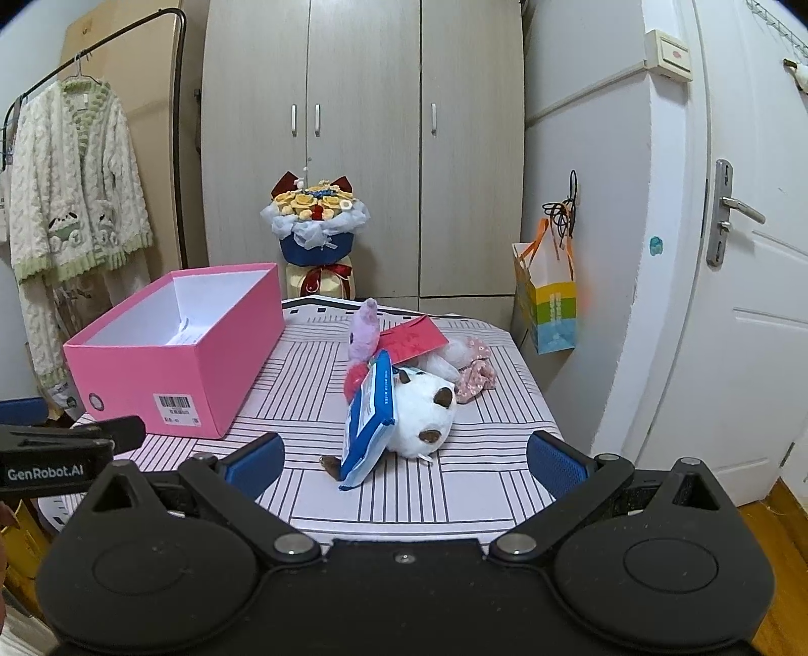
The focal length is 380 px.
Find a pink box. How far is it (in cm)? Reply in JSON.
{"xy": [178, 356], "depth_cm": 30.0}
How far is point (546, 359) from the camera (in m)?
1.08
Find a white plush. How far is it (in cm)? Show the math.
Position in the image: (424, 397)
Edge pixels: (418, 457), (427, 373)
Span in pixels = √((427 - 418)² + (457 - 373)²) = 84 px
Real span ≈ 7.8 cm
Depth = focal length × real span / span in pixels = 380 × 7.8 / 84 = 35.3 cm
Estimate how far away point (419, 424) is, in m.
0.32
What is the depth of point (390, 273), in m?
1.21
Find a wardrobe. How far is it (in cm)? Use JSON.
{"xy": [399, 96], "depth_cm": 96.2}
